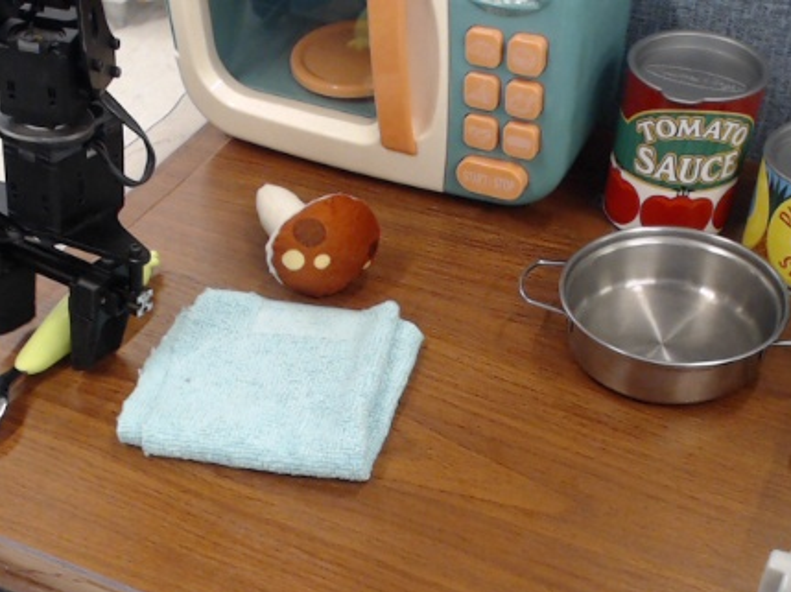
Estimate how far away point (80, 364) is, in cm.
50.6
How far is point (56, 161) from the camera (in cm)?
45.5
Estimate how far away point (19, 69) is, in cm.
43.6
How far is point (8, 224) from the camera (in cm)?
50.6
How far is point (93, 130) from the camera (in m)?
0.462
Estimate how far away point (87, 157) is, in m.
0.472
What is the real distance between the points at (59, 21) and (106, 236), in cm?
8.7
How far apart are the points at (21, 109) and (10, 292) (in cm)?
10.1
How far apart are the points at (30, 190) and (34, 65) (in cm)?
5.4
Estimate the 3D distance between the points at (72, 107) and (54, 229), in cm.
5.3
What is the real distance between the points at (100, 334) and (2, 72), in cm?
11.4
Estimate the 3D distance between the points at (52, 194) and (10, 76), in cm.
4.8
